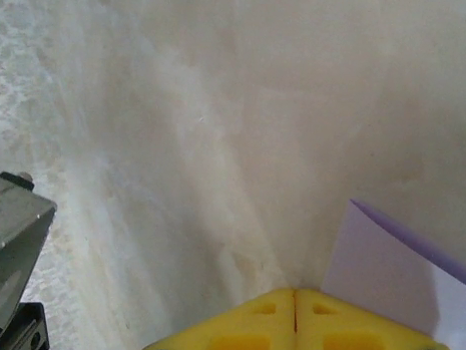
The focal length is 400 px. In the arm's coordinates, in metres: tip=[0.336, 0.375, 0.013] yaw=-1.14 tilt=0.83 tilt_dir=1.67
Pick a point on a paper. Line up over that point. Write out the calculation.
Paper: pixel (384, 269)
Where the gripper would land: (302, 305)
Gap right in the picture ≈ 0.023 m
Gap up in the picture ≈ 0.018 m
Picture right, in the arm's axes = (cos(yaw), sin(yaw)) = (cos(-1.14), sin(-1.14)) = (0.418, -0.909)
Picture up, in the arm's axes = (-sin(yaw), cos(yaw)) = (0.909, 0.418)
Move = gap right * picture right + gap up * picture up = 0.023 * (0.418, -0.909) + 0.018 * (0.909, 0.418) = (0.026, -0.013) m
New position = tip + move = (0.336, 0.375) + (0.026, -0.013) = (0.362, 0.362) m
Distance to move = sqrt(0.026^2 + (-0.013)^2) = 0.029 m
Already lined up (within 0.02 m)? 0.029 >= 0.02, so no
